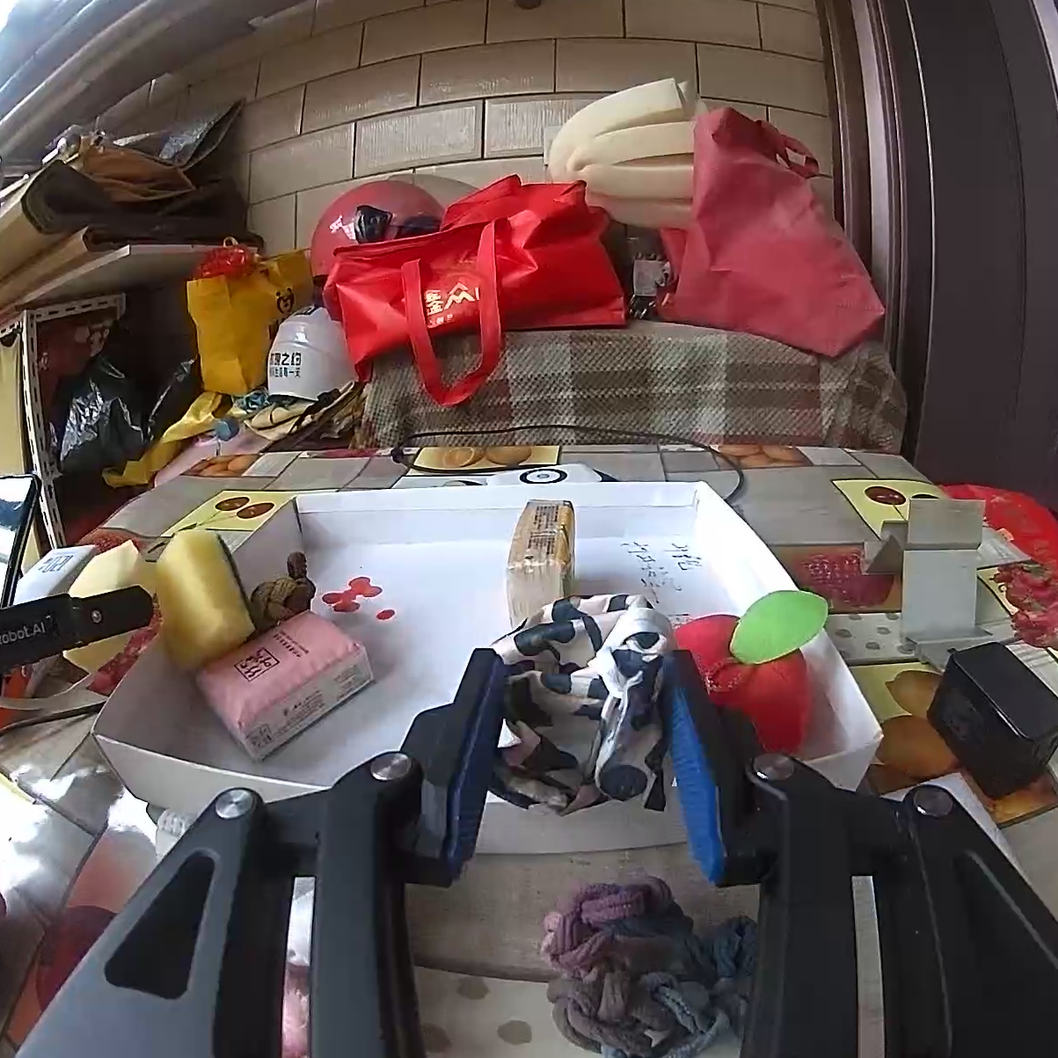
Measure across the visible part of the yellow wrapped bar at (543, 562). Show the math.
Real size ≈ 3.0 cm
Edge pixels: (507, 561), (573, 563)
Apparent size = √((573 − 507)² + (563 − 561)²) = 66 px
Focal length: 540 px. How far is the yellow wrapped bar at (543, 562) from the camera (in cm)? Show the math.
Distance = focal length × real size ÷ apparent size = 540 × 3.0 ÷ 66 = 24.5 cm
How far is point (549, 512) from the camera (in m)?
0.288
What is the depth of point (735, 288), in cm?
59.6
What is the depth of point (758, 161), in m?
0.548
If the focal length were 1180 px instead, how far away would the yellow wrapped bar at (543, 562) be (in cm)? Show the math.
Distance = focal length × real size ÷ apparent size = 1180 × 3.0 ÷ 66 = 53.6 cm
